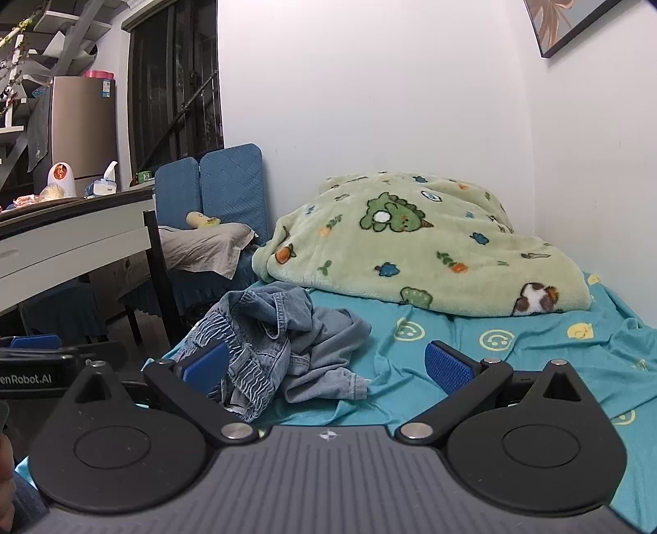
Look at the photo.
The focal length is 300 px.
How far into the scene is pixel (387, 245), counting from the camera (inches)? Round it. 29 in
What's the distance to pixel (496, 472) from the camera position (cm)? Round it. 4 cm
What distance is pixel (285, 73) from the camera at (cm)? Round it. 123 cm
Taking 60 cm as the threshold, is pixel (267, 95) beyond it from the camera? Yes
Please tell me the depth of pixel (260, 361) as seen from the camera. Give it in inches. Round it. 14 in
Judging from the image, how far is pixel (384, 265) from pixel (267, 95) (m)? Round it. 1.08 m
